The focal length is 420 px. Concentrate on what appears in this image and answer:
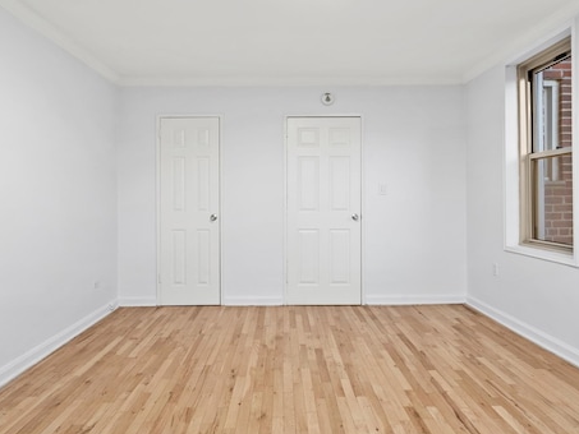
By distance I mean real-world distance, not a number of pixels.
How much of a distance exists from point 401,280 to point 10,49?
12.5 ft

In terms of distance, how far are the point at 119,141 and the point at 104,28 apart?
58.4 inches

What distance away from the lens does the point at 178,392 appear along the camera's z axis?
2.47 m

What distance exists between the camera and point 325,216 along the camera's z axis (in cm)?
441

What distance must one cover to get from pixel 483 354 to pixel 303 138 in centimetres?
266

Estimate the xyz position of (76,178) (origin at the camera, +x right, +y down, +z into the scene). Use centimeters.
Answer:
(-177, -33, 361)

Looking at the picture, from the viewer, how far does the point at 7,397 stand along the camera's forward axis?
98.3 inches

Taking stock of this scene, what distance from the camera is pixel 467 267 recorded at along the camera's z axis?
14.2 feet

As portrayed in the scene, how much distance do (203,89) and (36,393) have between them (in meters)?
3.07

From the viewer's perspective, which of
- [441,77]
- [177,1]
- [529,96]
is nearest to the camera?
[177,1]

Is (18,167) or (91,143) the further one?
(91,143)

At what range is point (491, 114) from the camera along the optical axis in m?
3.74

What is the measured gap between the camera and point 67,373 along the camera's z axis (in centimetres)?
281

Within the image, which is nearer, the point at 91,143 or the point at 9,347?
the point at 9,347

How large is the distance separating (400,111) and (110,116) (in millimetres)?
2961

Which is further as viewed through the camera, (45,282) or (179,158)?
(179,158)

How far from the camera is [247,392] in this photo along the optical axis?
244 cm

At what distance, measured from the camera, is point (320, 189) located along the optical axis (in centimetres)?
440

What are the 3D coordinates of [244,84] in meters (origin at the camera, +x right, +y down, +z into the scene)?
(-0.46, -1.38, 4.36)

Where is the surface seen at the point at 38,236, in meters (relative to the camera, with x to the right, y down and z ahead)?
(-1.74, 0.14, 3.06)

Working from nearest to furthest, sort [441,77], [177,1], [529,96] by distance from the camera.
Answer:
[177,1] → [529,96] → [441,77]

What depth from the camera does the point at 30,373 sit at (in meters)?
2.83

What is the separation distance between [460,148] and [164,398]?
3625mm
